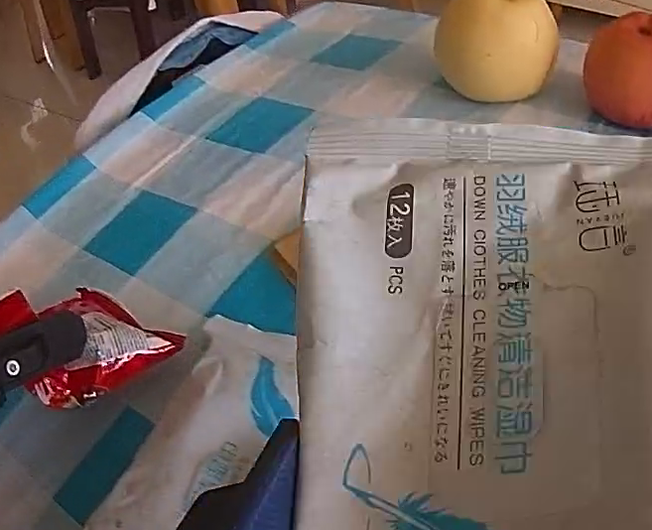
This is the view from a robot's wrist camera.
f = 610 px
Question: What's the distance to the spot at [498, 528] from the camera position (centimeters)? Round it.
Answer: The depth is 9 cm.

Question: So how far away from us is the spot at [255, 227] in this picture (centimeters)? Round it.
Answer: Estimated at 33 cm.

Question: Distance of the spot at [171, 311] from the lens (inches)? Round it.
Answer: Its depth is about 12 in.

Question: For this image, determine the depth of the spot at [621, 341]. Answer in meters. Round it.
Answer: Looks like 0.10 m.

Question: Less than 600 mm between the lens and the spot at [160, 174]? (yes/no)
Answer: Yes

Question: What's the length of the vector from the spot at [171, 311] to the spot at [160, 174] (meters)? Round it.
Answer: Roughly 0.13 m in a straight line.

